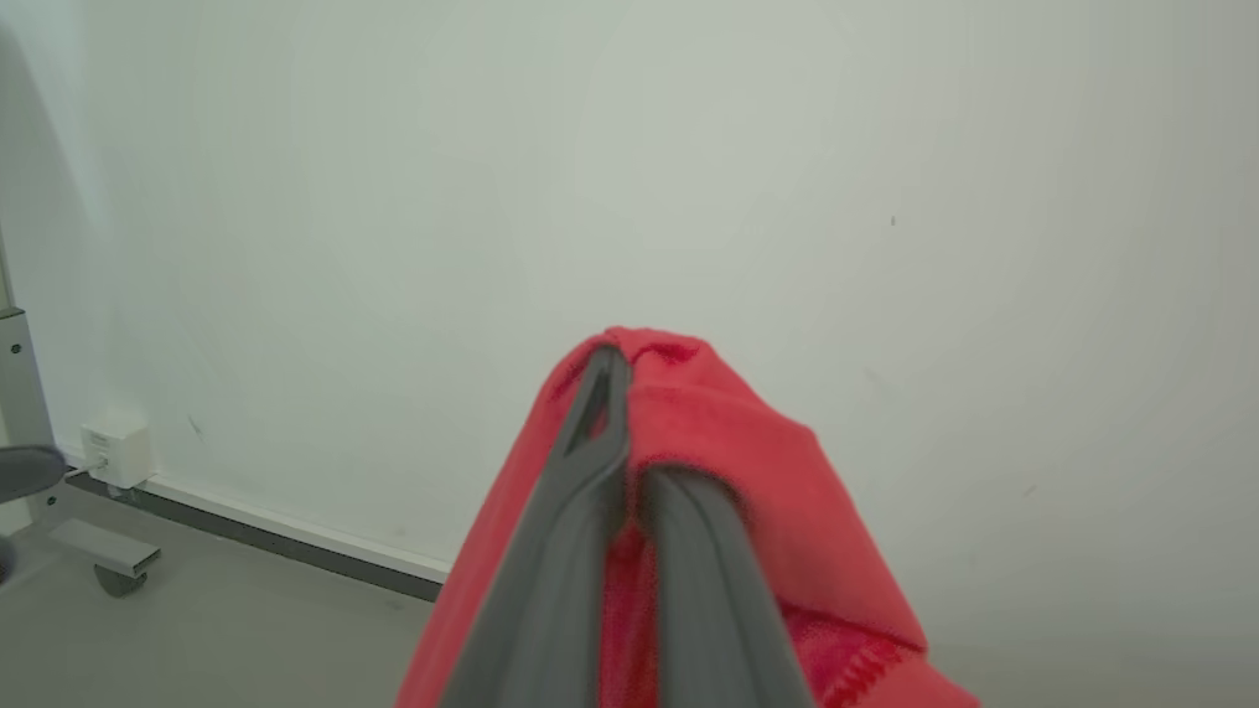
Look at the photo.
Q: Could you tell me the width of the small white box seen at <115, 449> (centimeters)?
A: about 10.1 cm
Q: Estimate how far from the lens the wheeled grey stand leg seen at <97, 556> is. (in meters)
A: about 0.763 m
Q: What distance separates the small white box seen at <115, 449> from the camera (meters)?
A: about 0.867 m
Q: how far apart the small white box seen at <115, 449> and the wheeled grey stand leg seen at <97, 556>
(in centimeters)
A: about 17.0 cm
